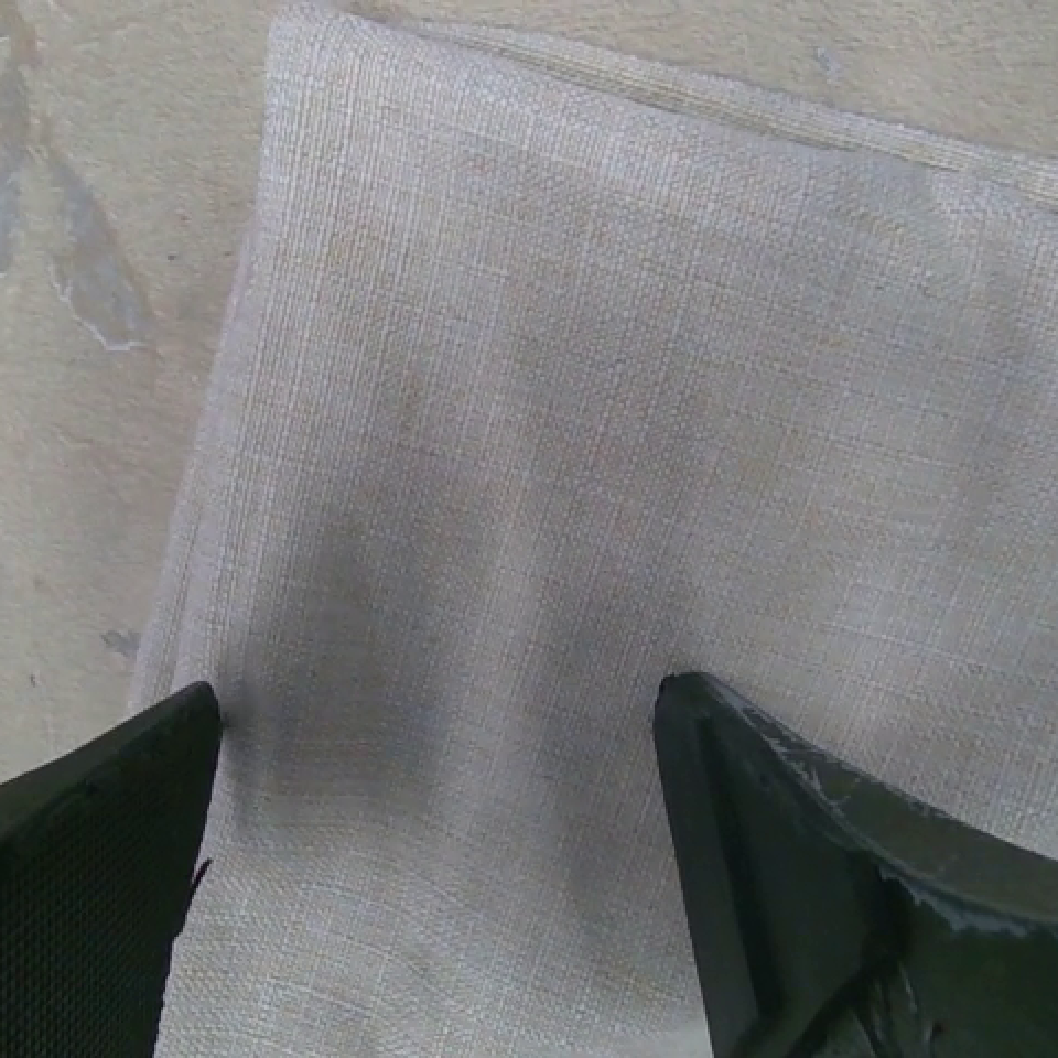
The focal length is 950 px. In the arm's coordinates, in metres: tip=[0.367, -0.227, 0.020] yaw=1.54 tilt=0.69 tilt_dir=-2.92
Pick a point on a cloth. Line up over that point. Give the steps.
Cloth: at (825, 406)
Spot straight below the gripper: (467, 683)
Offset right in the image ≈ 0.054 m
Offset up in the image ≈ 0.046 m
Image right, in the arm's axes = (cos(yaw), sin(yaw)) = (cos(1.54), sin(1.54)) = (0.031, 1.000)
Image up, in the arm's axes = (-sin(yaw), cos(yaw)) = (-1.000, 0.031)
Move = offset right * image right + offset up * image up = 0.054 * (0.031, 1.000) + 0.046 * (-1.000, 0.031) = (-0.044, 0.055) m
Goal = tip + move = (0.367, -0.227) + (-0.044, 0.055) = (0.323, -0.172) m
Distance to move = sqrt((-0.044)^2 + 0.055^2) = 0.070 m
Already lined up (within 0.02 m)? 0.070 >= 0.02, so no
